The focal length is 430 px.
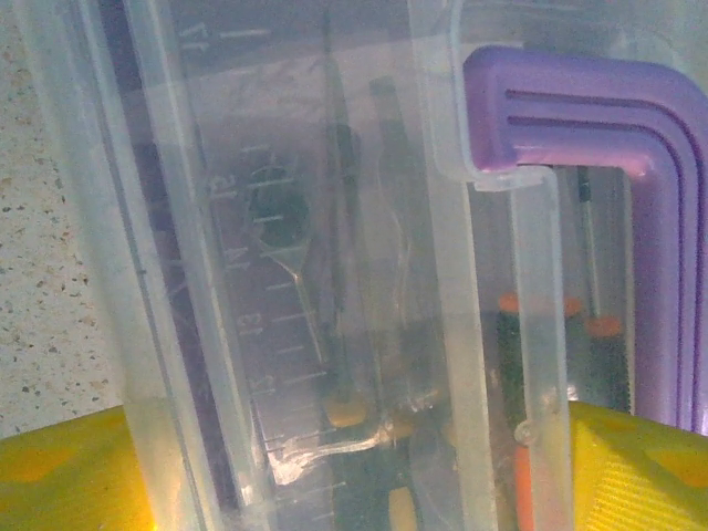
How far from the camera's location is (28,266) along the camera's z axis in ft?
0.549

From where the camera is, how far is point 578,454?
0.079 metres

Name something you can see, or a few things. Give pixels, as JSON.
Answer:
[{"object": "purple handle", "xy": [620, 111]}, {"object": "clear lid", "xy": [277, 253]}]

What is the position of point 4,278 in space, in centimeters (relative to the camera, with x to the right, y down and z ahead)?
(-13.6, 0.5, 16.6)

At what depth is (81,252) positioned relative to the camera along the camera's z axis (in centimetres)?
17.1

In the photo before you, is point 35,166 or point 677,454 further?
point 35,166

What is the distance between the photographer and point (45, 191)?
0.164m

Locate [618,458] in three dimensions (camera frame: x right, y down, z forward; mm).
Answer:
(42, 31, 68)

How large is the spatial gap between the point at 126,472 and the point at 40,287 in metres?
0.131

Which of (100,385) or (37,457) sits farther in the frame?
(100,385)

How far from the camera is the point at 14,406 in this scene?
0.175m

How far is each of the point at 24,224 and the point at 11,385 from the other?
0.218 ft

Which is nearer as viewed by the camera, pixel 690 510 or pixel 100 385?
pixel 690 510

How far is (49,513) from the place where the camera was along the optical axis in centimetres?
5.7

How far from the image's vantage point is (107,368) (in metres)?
0.180

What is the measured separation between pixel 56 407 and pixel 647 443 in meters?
0.206

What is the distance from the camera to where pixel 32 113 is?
15.9 centimetres

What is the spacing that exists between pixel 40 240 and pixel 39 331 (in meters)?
0.037
